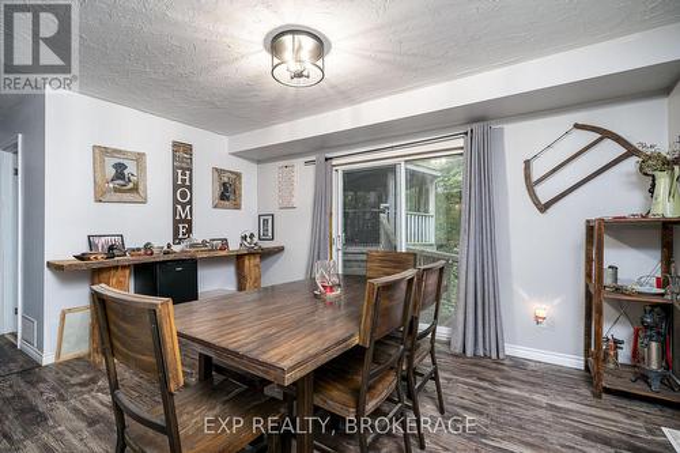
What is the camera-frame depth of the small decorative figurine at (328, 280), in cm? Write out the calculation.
Edge pixels: (327, 260), (327, 299)
Actual span parallel to the image plane ≈ 25.5 cm
Span in the image = 299 - 260 = 39 px
Focal length ≈ 310 px
Distance from the camera = focal length · actual span / span in the image = 310 · 25.5 / 39 = 202.7 cm
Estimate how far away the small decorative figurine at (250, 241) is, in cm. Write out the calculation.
Edge pixels: (239, 246), (261, 246)
Actual span parallel to the image plane ≈ 30.6 cm
Span in the image = 261 - 239 = 22 px
Distance from the camera = focal length · actual span / span in the image = 310 · 30.6 / 22 = 431.2 cm
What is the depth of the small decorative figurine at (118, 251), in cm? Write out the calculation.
Edge pixels: (106, 252), (127, 251)
Actual span parallel to the image plane ≈ 18.8 cm
Span in the image = √((127 - 106)² + (252 - 251)²) = 21 px
Distance from the camera = focal length · actual span / span in the image = 310 · 18.8 / 21 = 277.5 cm
